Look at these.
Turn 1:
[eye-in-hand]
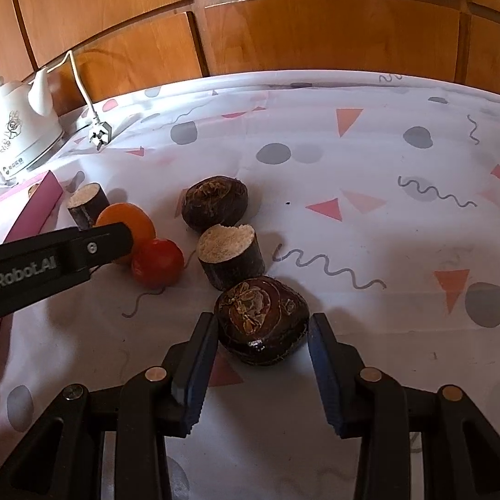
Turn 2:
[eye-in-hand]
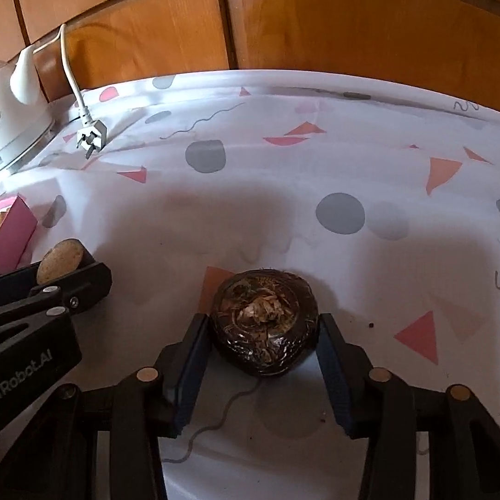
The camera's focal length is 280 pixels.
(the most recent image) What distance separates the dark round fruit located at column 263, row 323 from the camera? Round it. 4in
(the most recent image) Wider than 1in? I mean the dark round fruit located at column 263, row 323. yes
